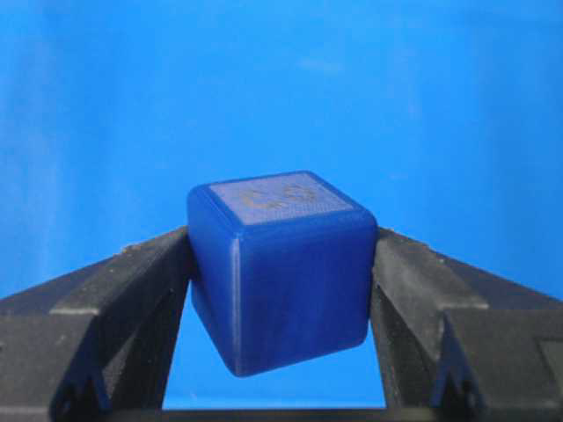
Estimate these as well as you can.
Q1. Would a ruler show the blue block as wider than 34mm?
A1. Yep

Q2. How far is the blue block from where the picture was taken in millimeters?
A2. 133mm

